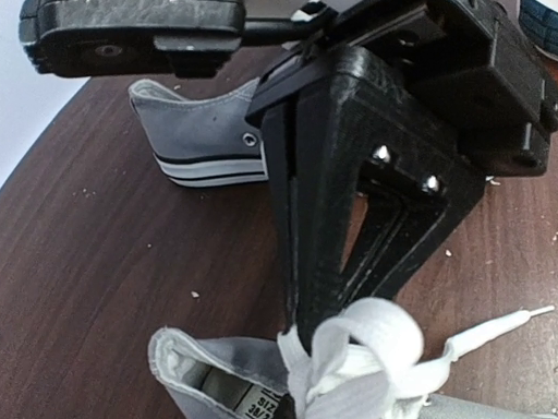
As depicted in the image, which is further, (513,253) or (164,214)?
(164,214)

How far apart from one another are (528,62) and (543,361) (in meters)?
0.158

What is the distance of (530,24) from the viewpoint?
0.270 meters

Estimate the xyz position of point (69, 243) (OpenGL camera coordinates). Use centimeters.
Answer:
(-16.5, -2.6, -25.7)

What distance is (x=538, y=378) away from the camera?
0.144 meters

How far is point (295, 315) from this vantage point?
10.4 centimetres

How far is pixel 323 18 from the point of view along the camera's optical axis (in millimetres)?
101

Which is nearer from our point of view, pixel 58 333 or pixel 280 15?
pixel 280 15

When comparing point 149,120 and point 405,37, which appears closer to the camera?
point 405,37

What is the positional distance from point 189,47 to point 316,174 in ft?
0.143

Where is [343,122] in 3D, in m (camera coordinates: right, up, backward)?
(0.015, 0.021, -0.086)

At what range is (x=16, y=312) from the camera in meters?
0.229

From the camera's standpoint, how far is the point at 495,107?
3.29 inches

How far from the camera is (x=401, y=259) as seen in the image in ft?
0.353

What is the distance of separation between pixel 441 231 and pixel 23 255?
1.023 feet

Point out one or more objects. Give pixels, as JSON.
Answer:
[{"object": "laces", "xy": [364, 362]}]

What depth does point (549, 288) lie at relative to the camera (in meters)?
0.169

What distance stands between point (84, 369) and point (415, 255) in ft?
0.677
